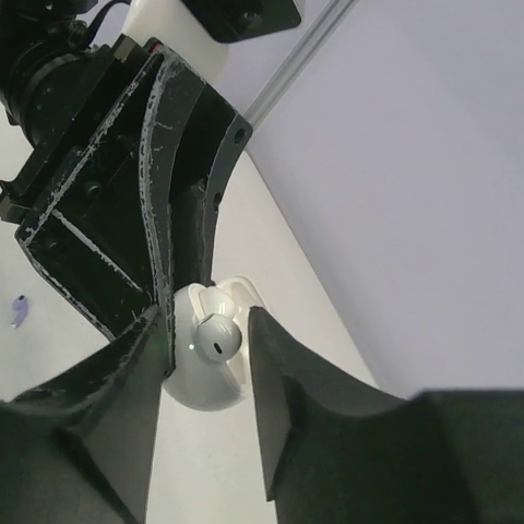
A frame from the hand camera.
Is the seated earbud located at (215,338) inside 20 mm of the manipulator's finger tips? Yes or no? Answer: Yes.
